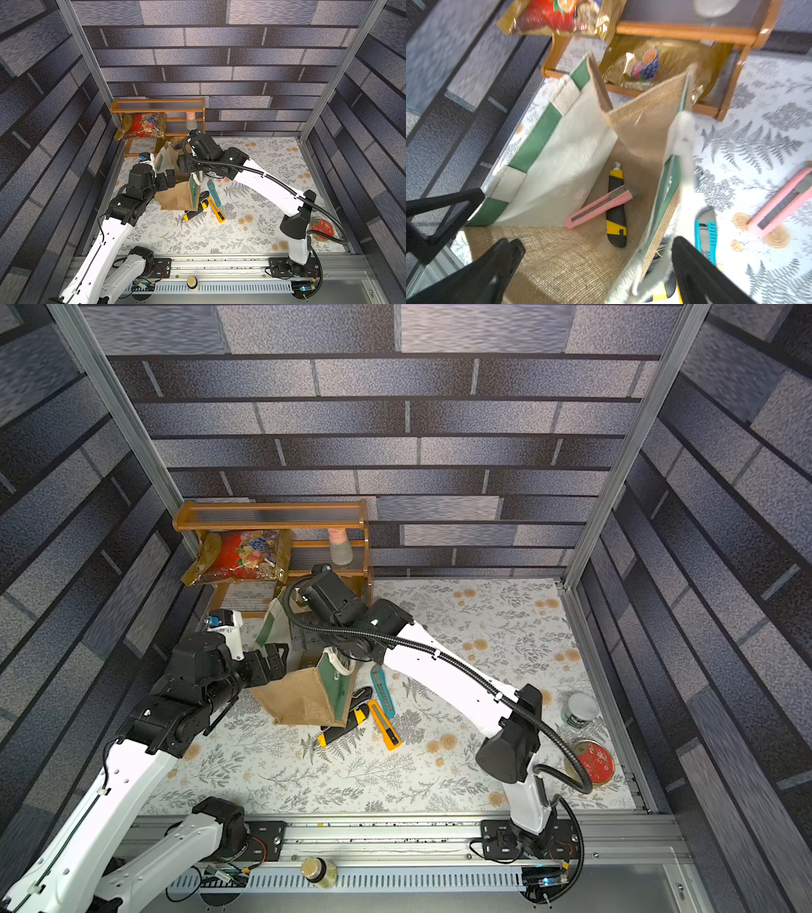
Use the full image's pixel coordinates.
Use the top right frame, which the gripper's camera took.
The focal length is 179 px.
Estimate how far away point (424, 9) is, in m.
0.34
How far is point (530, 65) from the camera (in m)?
0.60
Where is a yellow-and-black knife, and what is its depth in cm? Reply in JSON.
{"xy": [616, 178], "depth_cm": 37.9}
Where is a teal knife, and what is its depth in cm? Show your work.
Position in the image: (706, 238)
Endpoints: (694, 236), (717, 236)
Span in pixels = 717 - 694 = 23 px
Physical span ≈ 3.8 cm
Distance = focal length * physical span / span in pixels = 179 * 3.8 / 23 = 29.6 cm
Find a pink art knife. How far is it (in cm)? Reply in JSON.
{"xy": [598, 206], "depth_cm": 36.0}
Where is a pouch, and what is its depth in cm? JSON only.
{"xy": [569, 150], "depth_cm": 28.6}
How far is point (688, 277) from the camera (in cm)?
8.0
